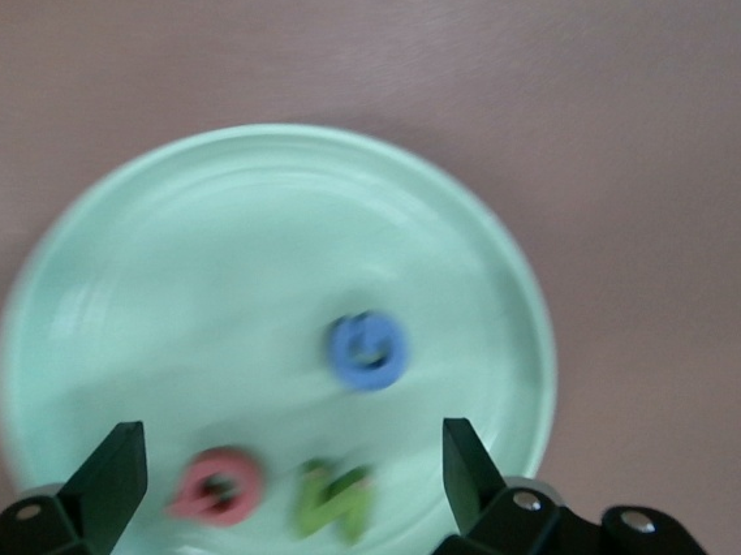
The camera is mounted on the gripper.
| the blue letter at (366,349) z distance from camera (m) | 0.20 |
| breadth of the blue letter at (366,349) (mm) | 31 |
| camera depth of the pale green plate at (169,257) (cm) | 19 |
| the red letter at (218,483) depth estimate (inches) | 8 |
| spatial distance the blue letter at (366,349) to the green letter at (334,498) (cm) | 6 |
